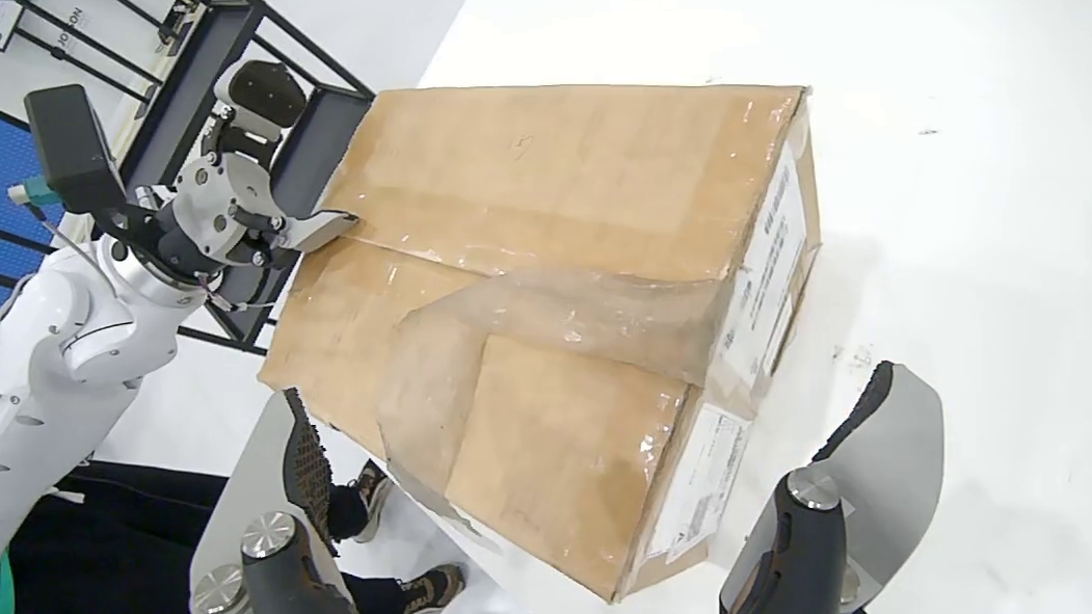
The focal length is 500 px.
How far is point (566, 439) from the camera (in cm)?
23.7
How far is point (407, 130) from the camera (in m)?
0.35
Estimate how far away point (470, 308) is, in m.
0.28
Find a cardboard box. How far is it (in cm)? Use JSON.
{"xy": [552, 314], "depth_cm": 25.6}
